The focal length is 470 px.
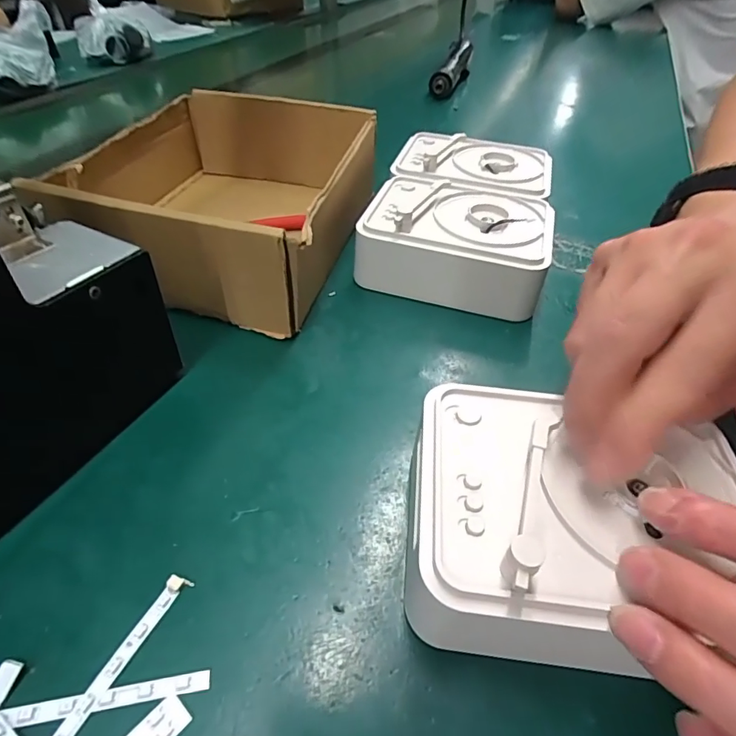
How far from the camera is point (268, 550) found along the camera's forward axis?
7.74 inches

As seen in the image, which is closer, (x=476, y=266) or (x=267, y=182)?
(x=476, y=266)

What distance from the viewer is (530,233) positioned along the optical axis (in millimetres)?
306

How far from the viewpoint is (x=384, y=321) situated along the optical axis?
0.309m

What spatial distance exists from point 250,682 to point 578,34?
1423mm

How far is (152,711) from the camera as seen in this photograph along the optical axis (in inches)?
6.03

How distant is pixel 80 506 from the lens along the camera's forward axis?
204 mm

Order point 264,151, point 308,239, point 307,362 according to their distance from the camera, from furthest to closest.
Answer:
point 264,151, point 307,362, point 308,239

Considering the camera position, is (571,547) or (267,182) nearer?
(571,547)

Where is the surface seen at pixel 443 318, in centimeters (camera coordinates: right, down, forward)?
(5.0, -3.3, 31.3)

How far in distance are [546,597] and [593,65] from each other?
1361 millimetres

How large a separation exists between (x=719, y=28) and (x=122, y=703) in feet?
4.654

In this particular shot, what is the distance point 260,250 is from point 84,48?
0.824m

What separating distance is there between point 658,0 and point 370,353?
3.986ft

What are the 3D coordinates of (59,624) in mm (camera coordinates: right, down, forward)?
(-115, 95, 173)

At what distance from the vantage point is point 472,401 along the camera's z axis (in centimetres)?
20.2

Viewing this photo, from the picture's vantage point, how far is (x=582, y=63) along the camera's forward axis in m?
1.135

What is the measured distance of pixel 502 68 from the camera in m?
1.229

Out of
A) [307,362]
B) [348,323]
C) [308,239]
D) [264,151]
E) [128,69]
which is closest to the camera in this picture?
[308,239]

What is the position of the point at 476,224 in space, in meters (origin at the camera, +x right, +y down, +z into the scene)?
(0.073, -0.096, 0.315)

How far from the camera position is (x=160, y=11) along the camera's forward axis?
3.672 ft

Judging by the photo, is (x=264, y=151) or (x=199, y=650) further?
(x=264, y=151)

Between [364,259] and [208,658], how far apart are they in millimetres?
236
